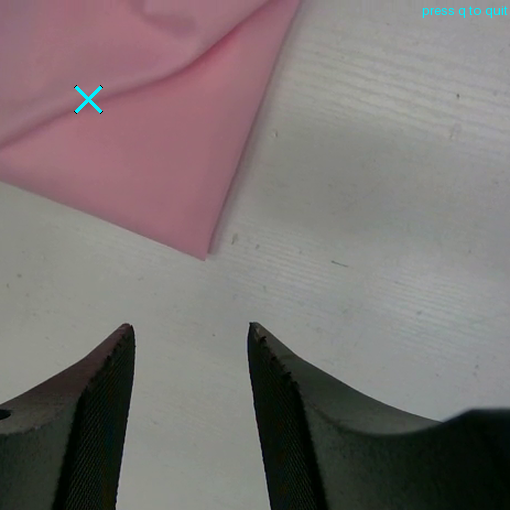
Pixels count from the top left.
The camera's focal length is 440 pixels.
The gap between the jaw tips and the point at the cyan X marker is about 16.9 cm.
